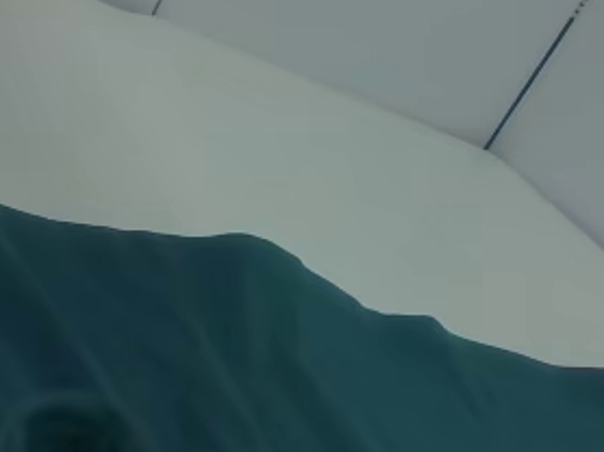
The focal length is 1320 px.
What's the distance from my viewpoint to the surface at (31, 270) (mm)? Reply in plain English.

The surface at (31, 270) is at a depth of 506mm.

Estimate the distance from the camera to the surface at (529, 61). Answer in mm. Reply in plain English.

The estimated depth of the surface at (529, 61) from the camera is 1207mm.

camera to the surface at (439, 114) longer than camera to the surface at (568, 320)?

yes

